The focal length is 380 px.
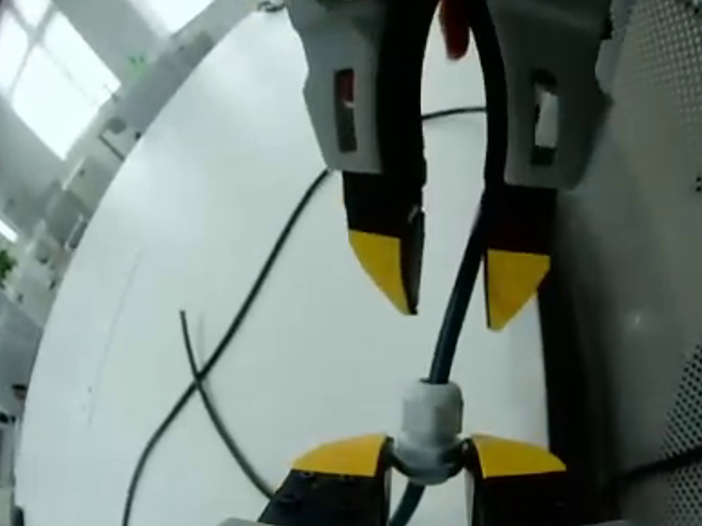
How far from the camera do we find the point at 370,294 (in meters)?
0.271

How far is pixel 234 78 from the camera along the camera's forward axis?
861mm

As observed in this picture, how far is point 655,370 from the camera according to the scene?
14.4 centimetres

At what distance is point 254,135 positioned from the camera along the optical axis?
0.548m

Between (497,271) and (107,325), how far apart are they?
60.5cm

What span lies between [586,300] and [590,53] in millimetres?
165

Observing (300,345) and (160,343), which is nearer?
(300,345)

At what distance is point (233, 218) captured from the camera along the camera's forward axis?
439 mm

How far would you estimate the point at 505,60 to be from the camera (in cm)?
7.4

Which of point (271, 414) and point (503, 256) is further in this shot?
point (271, 414)

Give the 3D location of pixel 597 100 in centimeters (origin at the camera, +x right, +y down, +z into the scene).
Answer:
(5.5, -3.9, 7.0)

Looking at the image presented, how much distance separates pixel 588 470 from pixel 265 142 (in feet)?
1.687

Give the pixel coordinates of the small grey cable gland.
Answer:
(425, 427)

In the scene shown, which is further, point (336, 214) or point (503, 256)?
point (336, 214)

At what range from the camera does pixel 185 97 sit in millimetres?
1123

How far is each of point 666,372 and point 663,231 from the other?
0.088 m

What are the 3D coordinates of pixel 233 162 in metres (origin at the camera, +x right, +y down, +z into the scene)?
(-0.177, -0.145, 0.535)

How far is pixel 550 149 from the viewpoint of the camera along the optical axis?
83 millimetres
